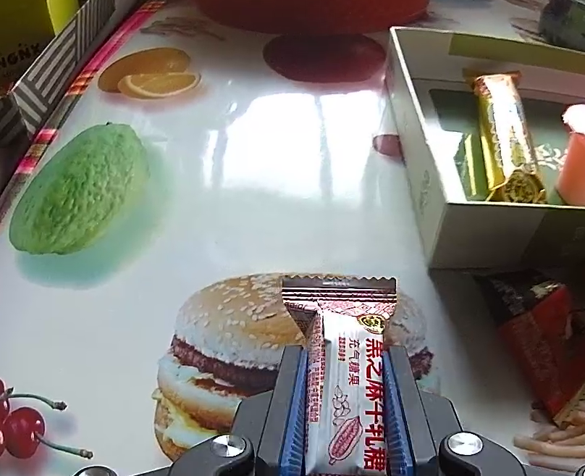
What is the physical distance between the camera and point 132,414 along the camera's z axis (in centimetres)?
13.3

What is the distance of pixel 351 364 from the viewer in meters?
0.110

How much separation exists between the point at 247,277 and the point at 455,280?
0.080 meters

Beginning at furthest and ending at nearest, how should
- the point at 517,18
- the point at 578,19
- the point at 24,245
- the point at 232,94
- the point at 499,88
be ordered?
the point at 517,18
the point at 578,19
the point at 232,94
the point at 499,88
the point at 24,245

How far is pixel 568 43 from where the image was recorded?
1.006 ft

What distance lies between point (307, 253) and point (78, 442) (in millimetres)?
111

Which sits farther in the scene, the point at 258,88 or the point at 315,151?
the point at 258,88

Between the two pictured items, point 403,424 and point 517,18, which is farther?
point 517,18

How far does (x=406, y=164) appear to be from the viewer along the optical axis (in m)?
0.201

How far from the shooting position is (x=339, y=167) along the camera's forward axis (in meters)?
0.205

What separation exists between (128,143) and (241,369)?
139 millimetres

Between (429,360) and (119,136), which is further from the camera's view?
(119,136)

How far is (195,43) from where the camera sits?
0.300 metres

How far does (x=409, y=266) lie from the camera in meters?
0.168

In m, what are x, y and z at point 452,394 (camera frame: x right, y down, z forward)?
(0.053, 0.052, 0.135)

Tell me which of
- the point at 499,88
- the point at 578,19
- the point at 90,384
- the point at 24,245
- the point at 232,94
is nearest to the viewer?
the point at 90,384

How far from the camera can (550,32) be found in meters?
0.315

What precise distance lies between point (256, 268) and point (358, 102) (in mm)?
123

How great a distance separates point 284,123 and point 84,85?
5.96 inches

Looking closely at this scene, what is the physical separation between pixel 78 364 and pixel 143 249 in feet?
0.177

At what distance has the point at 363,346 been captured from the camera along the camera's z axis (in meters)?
0.114

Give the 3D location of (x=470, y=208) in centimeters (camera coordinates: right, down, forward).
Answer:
(5.9, -1.0, 14.0)

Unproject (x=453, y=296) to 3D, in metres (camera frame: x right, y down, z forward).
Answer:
(0.060, 0.022, 0.159)
